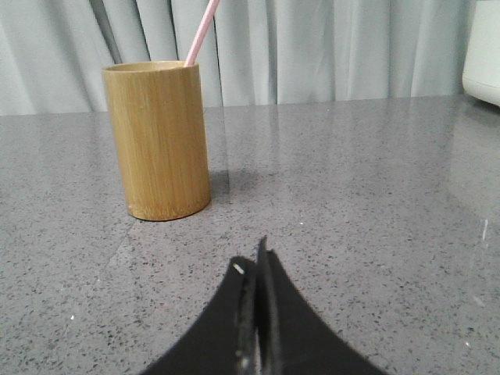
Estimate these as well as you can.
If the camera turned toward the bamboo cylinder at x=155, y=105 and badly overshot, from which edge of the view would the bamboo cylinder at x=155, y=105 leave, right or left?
right
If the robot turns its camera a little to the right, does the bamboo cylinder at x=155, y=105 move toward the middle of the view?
no
